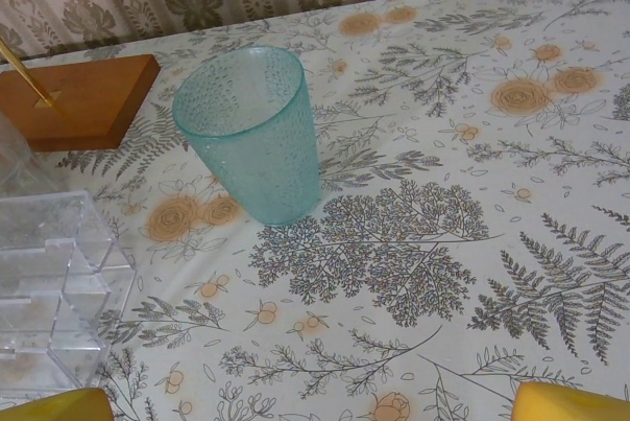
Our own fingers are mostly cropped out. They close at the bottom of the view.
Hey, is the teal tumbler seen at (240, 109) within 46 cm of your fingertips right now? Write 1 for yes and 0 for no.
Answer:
1
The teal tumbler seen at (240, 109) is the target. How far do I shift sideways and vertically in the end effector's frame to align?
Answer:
4.4 cm to the left; 4.3 cm up
